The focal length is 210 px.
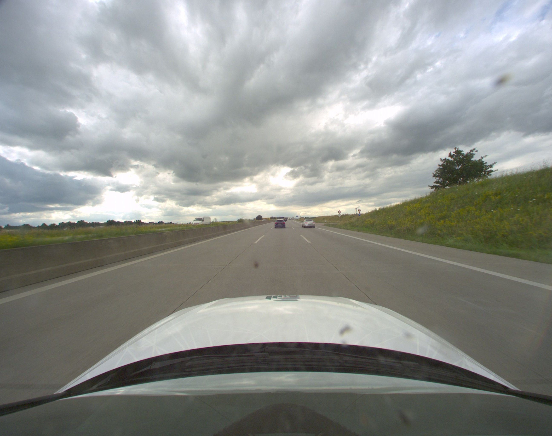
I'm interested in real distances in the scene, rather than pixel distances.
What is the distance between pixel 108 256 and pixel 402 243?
46.0 ft

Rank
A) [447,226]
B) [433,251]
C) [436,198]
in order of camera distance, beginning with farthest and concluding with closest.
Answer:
[436,198], [447,226], [433,251]

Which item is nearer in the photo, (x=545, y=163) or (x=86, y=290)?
(x=86, y=290)

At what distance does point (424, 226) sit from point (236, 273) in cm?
1874

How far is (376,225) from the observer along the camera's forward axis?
1060 inches

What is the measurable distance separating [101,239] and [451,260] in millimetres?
12522

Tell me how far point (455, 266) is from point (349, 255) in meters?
3.29

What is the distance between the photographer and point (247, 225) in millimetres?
36165

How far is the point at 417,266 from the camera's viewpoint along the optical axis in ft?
20.9

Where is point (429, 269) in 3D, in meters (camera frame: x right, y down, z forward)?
(4.33, 1.51, 5.99)

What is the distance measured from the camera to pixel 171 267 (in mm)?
6712

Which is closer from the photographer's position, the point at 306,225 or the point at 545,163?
the point at 545,163

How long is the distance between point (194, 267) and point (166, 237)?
5.69m

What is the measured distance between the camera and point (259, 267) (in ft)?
21.6

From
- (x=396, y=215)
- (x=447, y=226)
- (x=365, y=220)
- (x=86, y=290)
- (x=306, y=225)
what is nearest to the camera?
(x=86, y=290)

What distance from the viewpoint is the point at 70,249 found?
20.1 ft

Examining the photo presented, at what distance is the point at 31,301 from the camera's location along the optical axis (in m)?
4.01

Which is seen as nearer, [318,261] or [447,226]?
[318,261]

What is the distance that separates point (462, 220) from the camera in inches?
623

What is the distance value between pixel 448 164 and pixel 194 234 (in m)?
34.0

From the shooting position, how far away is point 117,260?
7684 mm

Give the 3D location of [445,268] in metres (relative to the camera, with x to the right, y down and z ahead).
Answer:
(4.90, 1.50, 6.10)

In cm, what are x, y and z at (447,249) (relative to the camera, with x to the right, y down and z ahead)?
(772, 149, 950)
